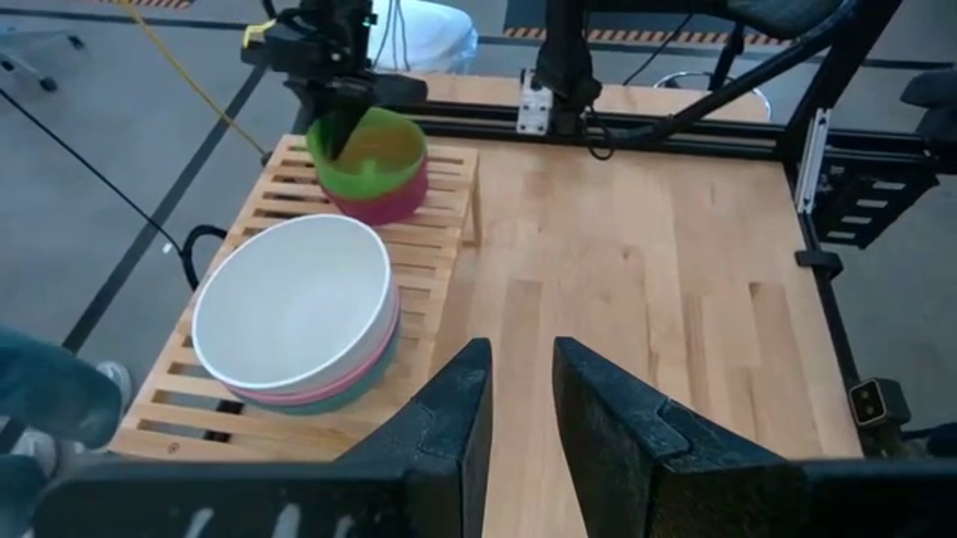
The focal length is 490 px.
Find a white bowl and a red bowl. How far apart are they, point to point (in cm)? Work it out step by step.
White bowl: at (296, 301), depth ≈ 40.7 cm
Red bowl: at (391, 208), depth ≈ 49.0 cm
Gap in the image plane ≈ 11.0 cm
Depth gap = 49.0 - 40.7 = 8.3 cm
Total distance = √(gap in the image plane² + depth gap²) = √(11.0² + 8.3²) = 13.8 cm
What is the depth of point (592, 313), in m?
0.65
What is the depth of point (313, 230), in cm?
39.5
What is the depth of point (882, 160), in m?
0.78
